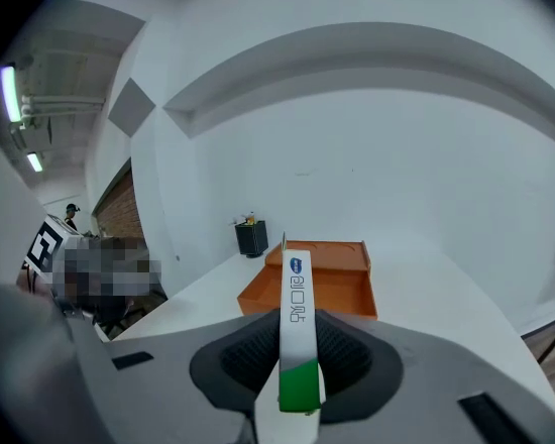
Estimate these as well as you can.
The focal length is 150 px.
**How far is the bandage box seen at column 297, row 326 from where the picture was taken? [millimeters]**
88 millimeters

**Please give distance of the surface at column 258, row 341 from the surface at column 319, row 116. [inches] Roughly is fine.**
27 inches

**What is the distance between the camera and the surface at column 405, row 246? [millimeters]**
465 millimeters

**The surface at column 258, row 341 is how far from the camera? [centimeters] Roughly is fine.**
7 centimeters

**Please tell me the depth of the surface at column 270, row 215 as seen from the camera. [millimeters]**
678 millimeters

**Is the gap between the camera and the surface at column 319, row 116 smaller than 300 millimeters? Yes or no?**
no

